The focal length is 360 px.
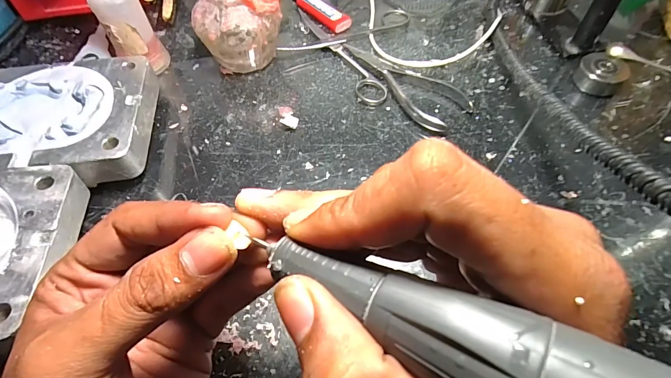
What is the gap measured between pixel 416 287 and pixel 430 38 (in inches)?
13.07

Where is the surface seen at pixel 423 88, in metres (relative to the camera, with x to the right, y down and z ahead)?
(0.078, -0.090, 0.323)

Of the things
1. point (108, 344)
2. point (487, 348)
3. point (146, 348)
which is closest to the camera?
point (487, 348)

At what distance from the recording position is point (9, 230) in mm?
215

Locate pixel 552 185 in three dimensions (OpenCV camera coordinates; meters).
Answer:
(0.157, -0.003, 0.264)

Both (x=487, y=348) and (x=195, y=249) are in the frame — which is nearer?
(x=487, y=348)

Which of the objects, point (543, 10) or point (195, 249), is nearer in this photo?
point (195, 249)

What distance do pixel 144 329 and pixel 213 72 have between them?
27.7 centimetres

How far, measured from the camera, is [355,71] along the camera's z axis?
0.334m

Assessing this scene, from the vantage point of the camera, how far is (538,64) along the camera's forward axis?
335 mm

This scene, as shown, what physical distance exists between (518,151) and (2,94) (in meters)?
0.389

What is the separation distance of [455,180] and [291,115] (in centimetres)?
23.8

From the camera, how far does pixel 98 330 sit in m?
0.110

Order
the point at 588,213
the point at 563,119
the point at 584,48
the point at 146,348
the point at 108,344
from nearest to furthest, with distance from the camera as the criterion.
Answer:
1. the point at 108,344
2. the point at 146,348
3. the point at 563,119
4. the point at 588,213
5. the point at 584,48

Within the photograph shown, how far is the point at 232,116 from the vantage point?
306 mm

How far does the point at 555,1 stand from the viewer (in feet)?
1.199

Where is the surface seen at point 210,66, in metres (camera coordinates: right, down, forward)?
(-0.119, -0.117, 0.344)

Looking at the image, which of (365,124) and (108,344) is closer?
(108,344)

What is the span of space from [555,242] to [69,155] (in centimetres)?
27.7

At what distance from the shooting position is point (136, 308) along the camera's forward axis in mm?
113

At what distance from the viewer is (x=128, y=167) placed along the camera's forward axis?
25.2 centimetres

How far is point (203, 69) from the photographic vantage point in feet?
1.123
